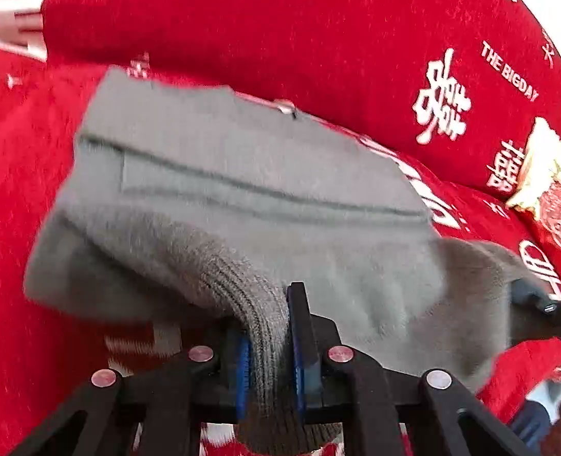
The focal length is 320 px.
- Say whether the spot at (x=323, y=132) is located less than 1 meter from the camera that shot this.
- Yes
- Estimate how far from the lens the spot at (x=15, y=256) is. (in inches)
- 6.0 inches
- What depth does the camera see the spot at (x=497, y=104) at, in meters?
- 0.616 meters
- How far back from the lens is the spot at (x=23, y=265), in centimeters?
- 15.1 centimeters
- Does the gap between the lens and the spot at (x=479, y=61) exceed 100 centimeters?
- No
